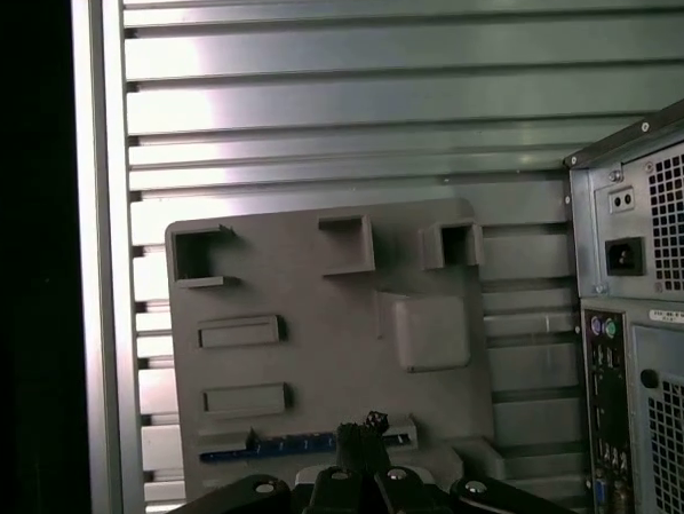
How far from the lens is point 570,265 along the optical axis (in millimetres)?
332

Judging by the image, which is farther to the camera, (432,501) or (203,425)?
(203,425)

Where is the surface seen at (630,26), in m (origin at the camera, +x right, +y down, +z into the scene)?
(0.216, -0.172, 0.344)

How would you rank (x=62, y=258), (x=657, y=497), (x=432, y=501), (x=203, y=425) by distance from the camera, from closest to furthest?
(x=432, y=501)
(x=657, y=497)
(x=203, y=425)
(x=62, y=258)

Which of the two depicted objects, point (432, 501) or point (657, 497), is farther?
point (657, 497)

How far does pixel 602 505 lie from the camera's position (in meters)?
0.302

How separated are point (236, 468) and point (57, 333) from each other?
3.270 ft

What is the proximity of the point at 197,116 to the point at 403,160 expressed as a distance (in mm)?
152

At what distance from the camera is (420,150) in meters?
0.332

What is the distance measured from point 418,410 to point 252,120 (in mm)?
237

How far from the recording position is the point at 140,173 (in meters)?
0.323

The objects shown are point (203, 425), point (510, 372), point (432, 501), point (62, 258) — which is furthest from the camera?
point (62, 258)

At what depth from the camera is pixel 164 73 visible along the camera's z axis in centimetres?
32.7

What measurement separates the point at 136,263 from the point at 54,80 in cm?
107.8

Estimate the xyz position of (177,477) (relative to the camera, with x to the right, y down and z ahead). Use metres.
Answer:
(-0.116, 0.156, 0.312)

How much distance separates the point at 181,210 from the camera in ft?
1.058

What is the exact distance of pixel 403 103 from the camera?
1.091 ft

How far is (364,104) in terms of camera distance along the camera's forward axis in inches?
13.04

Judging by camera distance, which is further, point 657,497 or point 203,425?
point 203,425

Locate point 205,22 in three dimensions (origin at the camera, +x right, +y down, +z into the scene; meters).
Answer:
(-0.100, -0.172, 0.330)

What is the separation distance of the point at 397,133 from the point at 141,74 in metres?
0.191

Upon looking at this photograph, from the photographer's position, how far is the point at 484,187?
0.333 meters

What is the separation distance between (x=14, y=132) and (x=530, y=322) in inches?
50.33
